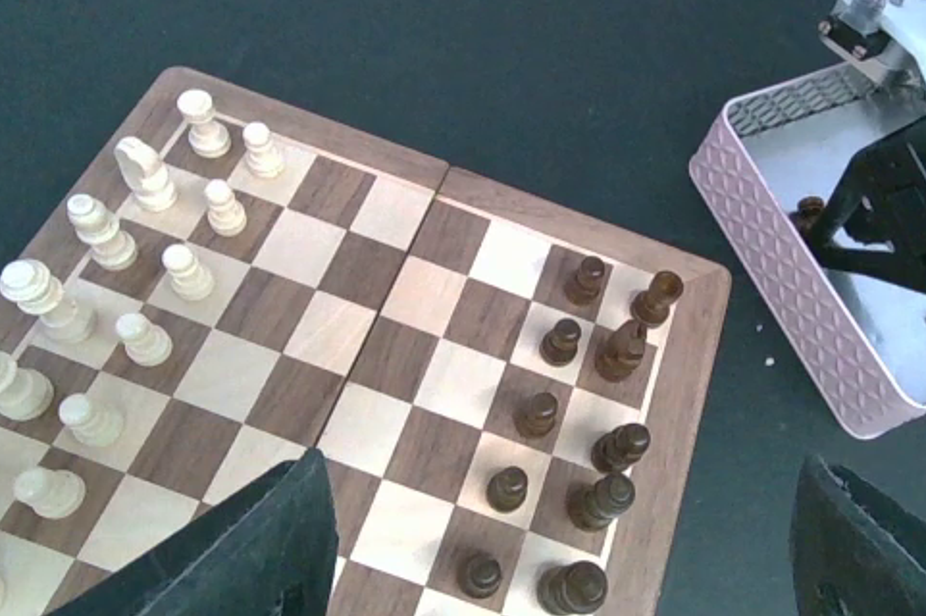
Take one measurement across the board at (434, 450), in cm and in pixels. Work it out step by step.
Actual size ~ 26.4 cm
Endpoints: (16, 354), (677, 506)
Size in pixels = sqrt((677 - 16)**2 + (506 - 354)**2) = 678 px
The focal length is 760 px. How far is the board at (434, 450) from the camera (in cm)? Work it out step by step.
Depth = focal length * actual size / size in pixels = 760 * 26.4 / 678 = 29.6 cm
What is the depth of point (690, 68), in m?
0.45
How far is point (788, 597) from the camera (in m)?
0.32
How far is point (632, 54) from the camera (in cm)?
44.3
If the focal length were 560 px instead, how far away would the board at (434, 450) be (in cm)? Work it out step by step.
Depth = focal length * actual size / size in pixels = 560 * 26.4 / 678 = 21.8 cm
